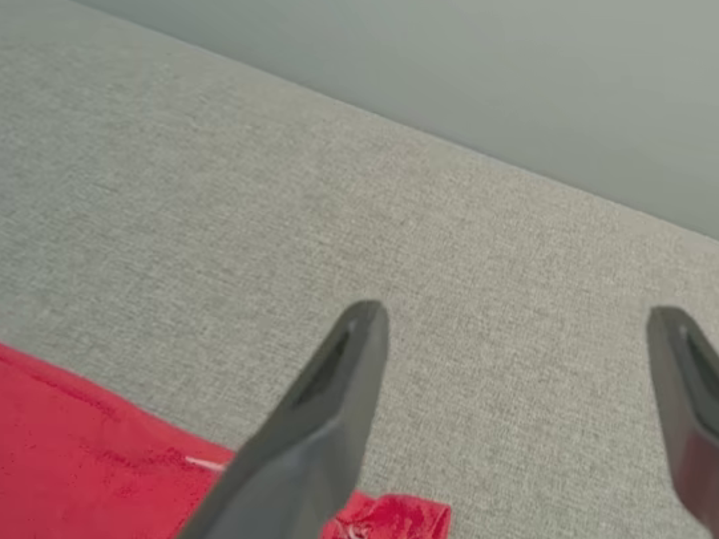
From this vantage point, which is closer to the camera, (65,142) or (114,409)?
(114,409)

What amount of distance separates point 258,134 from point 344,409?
0.270 m

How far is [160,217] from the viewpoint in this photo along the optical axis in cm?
29.2

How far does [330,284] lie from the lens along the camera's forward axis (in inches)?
10.94

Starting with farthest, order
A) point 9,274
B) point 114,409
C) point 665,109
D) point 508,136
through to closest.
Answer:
point 508,136
point 665,109
point 9,274
point 114,409

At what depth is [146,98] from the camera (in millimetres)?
343

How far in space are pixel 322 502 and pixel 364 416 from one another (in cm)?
1.4

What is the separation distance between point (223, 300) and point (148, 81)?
0.486 feet

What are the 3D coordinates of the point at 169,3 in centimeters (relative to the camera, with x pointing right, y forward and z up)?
(-17.3, 64.1, 24.7)

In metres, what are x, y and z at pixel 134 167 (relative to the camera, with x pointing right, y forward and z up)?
(-0.097, 0.309, 0.045)

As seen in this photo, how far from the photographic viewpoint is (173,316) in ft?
0.859

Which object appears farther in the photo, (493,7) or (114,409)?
(493,7)

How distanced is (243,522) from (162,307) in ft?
0.668

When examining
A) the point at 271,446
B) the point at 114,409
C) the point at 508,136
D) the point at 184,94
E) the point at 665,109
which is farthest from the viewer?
the point at 508,136

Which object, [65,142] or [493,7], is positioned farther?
[493,7]

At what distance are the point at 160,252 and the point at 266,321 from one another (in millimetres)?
53

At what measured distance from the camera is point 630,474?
0.234 meters

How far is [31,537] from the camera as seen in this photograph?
21.2 centimetres

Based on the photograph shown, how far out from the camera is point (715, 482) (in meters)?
0.072

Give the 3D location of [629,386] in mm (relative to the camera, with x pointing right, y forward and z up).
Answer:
(112, 258, -50)

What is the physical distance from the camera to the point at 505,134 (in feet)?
1.848

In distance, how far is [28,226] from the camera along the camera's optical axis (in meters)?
0.283

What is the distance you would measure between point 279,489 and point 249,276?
0.677 feet
